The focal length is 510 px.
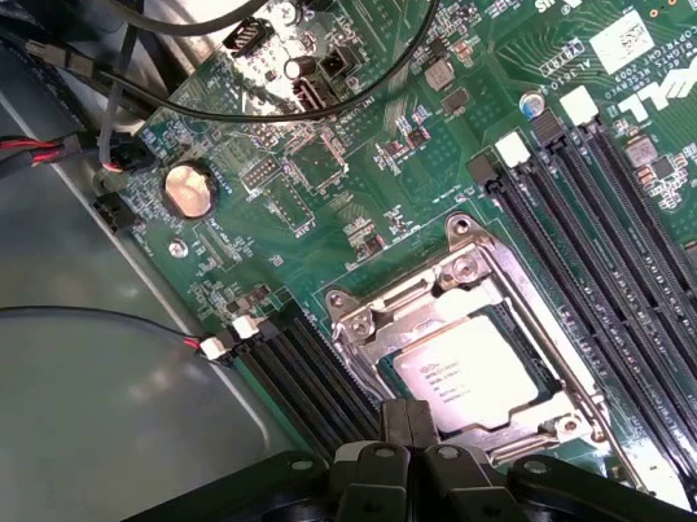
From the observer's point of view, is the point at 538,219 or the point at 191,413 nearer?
the point at 538,219

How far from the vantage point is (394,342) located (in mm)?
189

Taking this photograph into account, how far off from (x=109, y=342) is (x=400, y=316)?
0.355 feet

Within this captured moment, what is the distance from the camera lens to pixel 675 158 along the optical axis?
0.146m

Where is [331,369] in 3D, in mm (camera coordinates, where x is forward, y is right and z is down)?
(209, -7, 45)

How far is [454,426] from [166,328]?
0.398 feet

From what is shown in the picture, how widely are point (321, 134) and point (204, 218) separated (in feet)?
0.202

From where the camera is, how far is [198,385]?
213 millimetres

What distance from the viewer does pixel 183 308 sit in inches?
8.81

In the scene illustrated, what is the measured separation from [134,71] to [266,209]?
8.0 cm

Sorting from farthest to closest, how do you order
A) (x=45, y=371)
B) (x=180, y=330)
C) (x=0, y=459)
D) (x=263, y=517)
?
(x=180, y=330)
(x=45, y=371)
(x=0, y=459)
(x=263, y=517)

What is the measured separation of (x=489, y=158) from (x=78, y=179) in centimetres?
16.6

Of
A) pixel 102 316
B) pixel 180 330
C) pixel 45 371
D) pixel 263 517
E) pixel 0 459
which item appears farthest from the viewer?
pixel 180 330

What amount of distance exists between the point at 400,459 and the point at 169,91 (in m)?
0.170

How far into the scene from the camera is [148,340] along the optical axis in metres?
0.204

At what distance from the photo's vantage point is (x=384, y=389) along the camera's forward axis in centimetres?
20.2

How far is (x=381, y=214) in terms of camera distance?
0.595ft

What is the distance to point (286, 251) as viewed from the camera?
0.199 m

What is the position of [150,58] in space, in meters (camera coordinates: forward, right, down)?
(0.206, -0.078, -0.080)

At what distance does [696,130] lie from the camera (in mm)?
142

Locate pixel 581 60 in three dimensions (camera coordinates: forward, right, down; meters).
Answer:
(0.145, 0.067, -0.058)

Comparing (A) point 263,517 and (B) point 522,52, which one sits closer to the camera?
(A) point 263,517

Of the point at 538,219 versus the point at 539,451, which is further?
the point at 539,451
